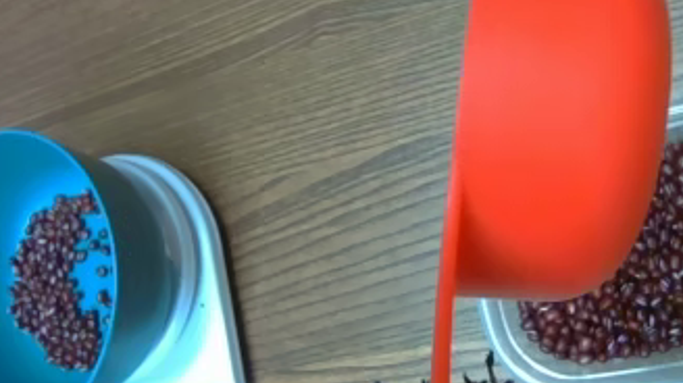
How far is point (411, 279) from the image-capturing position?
0.394 m

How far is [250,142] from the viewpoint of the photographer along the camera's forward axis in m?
0.453

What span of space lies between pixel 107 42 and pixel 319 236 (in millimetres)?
225

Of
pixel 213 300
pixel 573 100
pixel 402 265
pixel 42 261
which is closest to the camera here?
pixel 573 100

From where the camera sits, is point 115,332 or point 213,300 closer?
point 115,332

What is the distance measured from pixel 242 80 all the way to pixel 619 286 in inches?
10.86

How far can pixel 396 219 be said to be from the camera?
40.1 centimetres

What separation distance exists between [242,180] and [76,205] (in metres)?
0.103

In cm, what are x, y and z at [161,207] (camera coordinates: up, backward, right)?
(-0.9, -42.6, -10.4)

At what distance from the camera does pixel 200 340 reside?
43.0 cm

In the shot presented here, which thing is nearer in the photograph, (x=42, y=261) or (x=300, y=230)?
(x=300, y=230)

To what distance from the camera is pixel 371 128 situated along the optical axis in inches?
16.26

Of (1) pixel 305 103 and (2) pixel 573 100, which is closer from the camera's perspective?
(2) pixel 573 100

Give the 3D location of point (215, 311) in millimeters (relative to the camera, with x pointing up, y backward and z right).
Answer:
(-72, -428, -73)

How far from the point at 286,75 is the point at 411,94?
88 mm

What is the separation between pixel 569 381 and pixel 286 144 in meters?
0.235

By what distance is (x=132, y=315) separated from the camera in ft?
1.218

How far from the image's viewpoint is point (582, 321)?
302 mm

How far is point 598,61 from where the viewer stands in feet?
0.280

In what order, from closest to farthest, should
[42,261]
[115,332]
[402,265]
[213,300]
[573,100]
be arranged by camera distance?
[573,100] < [115,332] < [402,265] < [213,300] < [42,261]

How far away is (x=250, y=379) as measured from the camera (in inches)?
17.31

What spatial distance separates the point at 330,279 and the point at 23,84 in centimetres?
29.9

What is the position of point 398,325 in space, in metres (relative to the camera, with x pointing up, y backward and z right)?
(-0.078, -0.395, 0.035)
